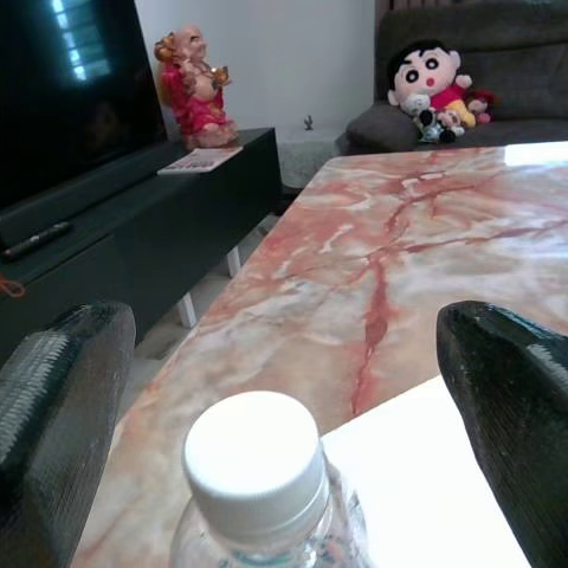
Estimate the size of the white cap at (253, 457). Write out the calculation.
Physical size: about 3.0 cm
Opposite edges: (237, 395), (275, 541)
Size in pixels = sqrt((275 - 237)^2 + (541 - 395)^2) = 151 px
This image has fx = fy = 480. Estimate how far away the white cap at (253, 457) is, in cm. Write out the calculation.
Distance from the camera = focal length * physical size / size in pixels = 480 * 3.0 / 151 = 9.5 cm
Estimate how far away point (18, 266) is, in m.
1.008
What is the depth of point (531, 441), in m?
0.070
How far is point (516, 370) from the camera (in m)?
0.073
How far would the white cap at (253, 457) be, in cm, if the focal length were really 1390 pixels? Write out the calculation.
Distance from the camera = focal length * physical size / size in pixels = 1390 * 3.0 / 151 = 27.6 cm
